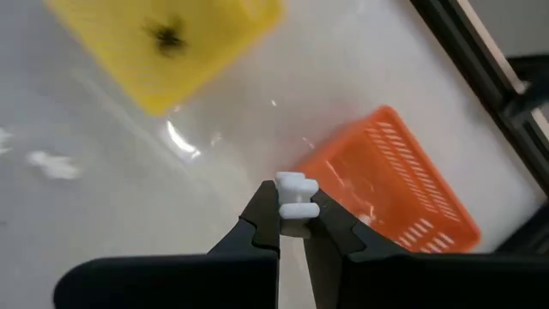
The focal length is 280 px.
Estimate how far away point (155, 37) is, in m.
0.223
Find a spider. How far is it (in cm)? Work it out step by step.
Location: (170, 43)
Edges: (163, 25), (173, 55)
Span in the image = sqrt((173 - 163)**2 + (55 - 25)**2) = 32 px
Actual span ~ 2.4 cm
Distance = focal length * actual span / span in the image = 280 * 2.4 / 32 = 21.0 cm
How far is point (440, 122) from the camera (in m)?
0.276
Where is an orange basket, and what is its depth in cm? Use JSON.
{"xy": [372, 168], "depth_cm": 27.1}
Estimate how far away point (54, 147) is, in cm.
23.4
